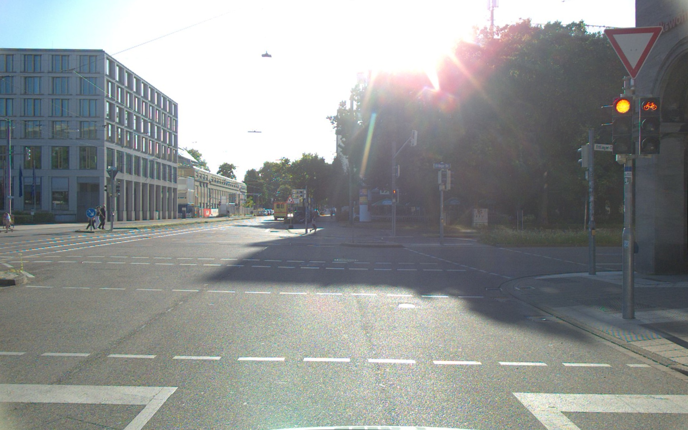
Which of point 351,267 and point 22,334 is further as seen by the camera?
point 351,267

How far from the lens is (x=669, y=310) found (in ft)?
29.5

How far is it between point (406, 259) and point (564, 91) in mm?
28631

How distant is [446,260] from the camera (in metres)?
18.8

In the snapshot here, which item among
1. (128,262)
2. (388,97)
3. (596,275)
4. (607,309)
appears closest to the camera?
(607,309)

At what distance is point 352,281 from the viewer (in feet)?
44.1

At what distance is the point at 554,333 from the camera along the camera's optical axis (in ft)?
26.0

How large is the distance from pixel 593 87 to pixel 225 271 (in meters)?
37.4

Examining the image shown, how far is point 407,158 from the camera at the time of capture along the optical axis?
4483 cm

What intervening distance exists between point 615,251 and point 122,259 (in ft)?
57.5

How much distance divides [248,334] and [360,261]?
10796 millimetres

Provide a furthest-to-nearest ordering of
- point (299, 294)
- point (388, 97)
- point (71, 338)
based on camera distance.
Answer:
point (388, 97) → point (299, 294) → point (71, 338)

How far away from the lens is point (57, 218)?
75002 mm

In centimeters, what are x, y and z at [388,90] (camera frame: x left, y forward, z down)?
(-323, 4813, -959)

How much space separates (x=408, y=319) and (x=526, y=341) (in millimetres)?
1926

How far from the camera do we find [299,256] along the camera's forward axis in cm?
1973

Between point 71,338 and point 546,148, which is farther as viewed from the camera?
point 546,148

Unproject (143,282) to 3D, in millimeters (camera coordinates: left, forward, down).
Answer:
(4383, 12331, 1438)

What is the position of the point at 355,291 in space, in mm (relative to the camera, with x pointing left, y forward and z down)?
(-123, 11699, 1539)

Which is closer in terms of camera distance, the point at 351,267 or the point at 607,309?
the point at 607,309

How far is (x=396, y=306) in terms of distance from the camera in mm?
9917

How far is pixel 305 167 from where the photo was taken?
76902 mm

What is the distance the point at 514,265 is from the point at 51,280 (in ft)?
40.8
